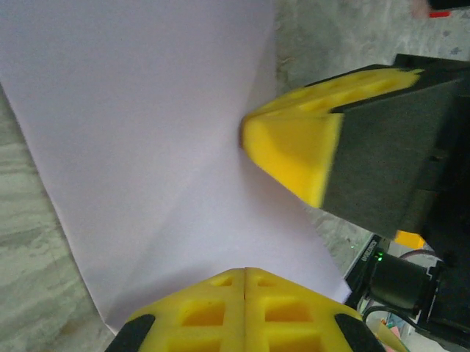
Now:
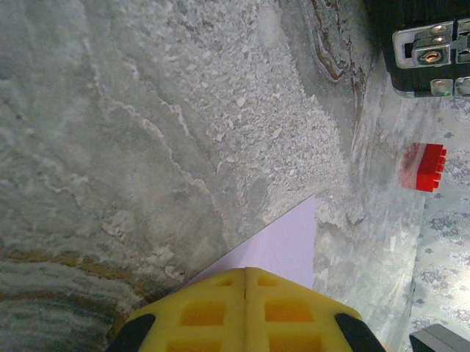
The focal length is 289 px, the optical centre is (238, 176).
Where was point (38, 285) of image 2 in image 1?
out of view
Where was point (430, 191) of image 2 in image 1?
[447, 13]
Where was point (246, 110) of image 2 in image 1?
out of view
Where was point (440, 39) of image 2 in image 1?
out of view
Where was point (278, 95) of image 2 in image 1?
out of view
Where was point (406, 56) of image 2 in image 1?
out of view
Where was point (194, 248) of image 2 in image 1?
moved
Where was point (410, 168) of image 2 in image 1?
out of view
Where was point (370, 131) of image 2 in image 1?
out of view
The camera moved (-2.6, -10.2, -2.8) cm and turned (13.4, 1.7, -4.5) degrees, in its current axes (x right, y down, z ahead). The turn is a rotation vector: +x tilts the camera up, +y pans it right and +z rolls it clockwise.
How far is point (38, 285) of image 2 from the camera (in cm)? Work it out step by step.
Same point in image 1: out of view, so can't triangulate
Depth by eye ≈ 5.2 cm
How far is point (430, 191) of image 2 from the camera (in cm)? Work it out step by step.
Same point in image 1: (447, 13)
Lens distortion: small
Corrected for the turn = (447, 13) rotated by (-13.4, -1.7, 4.5) degrees = (425, 109)
Parallax in y = 109 - 191 = -82 px
Pixels from centre = 109 - 176 = -67 px
Depth = (focal length × move down - pixels from centre × move ahead) / parallax = (289 × (-10.2) - (-67) × (-2.8)) / (-82) = (-2947.8 - 187.6) / (-82) = -3135.4 / (-82) = 38.2 cm
